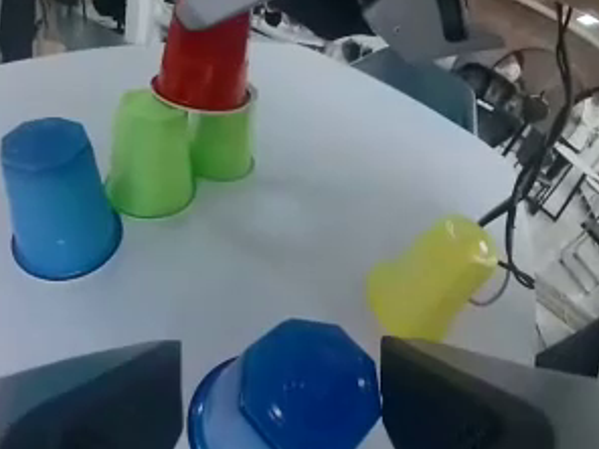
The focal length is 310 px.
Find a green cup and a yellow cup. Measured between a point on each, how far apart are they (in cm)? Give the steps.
Green cup: at (152, 183), depth ≈ 20.0 cm
Yellow cup: at (417, 294), depth ≈ 17.9 cm
Difference across the image ≈ 18.7 cm
Depth difference = 20.0 - 17.9 = 2.1 cm
Straight-line distance = √(difference across the image² + depth difference²) = √(18.7² + 2.1²) = 18.8 cm
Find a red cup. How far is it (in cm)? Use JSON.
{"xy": [207, 63], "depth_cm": 17.1}
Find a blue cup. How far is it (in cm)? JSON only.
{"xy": [67, 229], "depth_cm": 14.3}
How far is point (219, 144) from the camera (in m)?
0.248
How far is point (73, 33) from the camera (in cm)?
248.8
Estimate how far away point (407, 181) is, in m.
0.361
